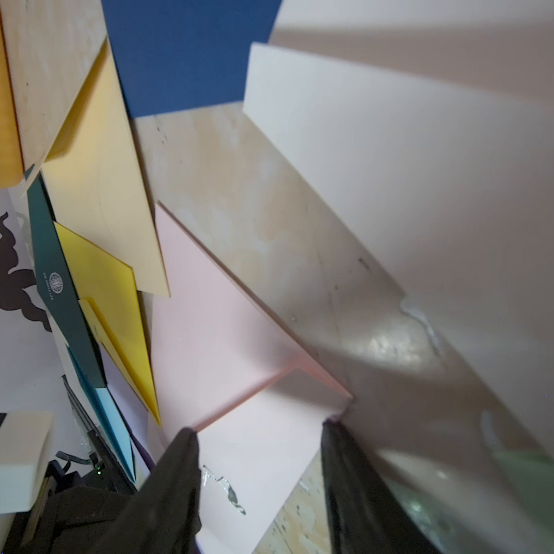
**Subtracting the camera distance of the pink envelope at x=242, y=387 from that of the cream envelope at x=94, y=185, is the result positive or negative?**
positive

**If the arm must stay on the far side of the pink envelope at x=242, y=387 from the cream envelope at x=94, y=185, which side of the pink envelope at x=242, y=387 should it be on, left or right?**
right

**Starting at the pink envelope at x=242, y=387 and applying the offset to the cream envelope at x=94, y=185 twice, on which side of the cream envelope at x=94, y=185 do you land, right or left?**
left

